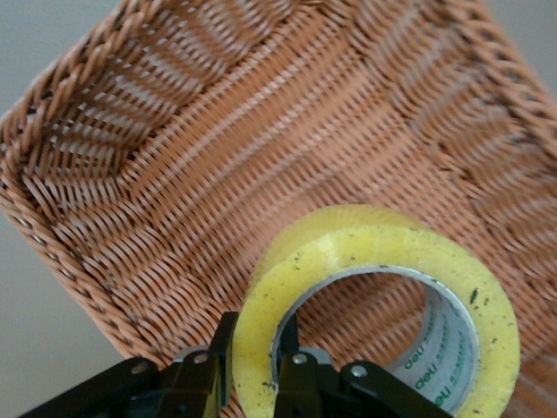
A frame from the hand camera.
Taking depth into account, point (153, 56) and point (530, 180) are 212 mm apart.
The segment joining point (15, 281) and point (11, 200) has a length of 99 mm.
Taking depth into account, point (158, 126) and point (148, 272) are 93 mm apart.
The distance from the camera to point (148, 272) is 211 mm.
